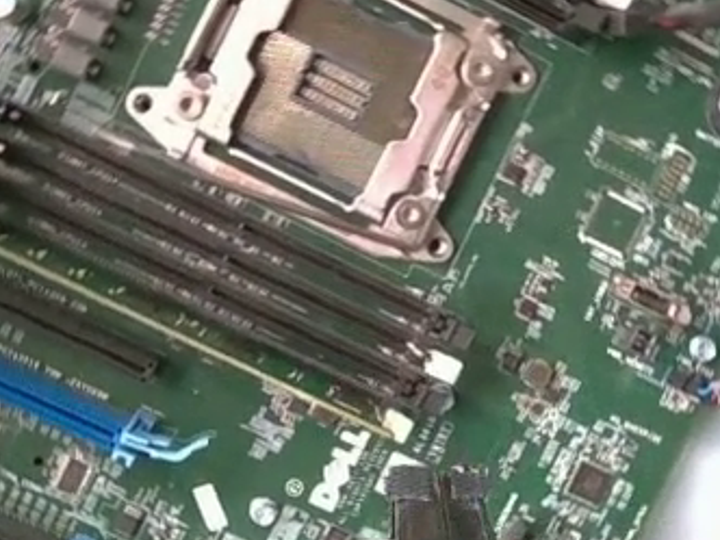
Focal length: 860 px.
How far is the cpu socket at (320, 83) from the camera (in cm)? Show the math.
Physical size ≈ 8.4 cm
Opposite edges: (198, 24), (465, 154)
Size in pixels = √((465 - 198)² + (154 - 24)²) = 297 px
Depth = focal length × physical size / size in pixels = 860 × 8.4 / 297 = 24.3 cm
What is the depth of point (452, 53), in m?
0.245
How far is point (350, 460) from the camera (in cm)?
25.4
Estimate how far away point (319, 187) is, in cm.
24.6
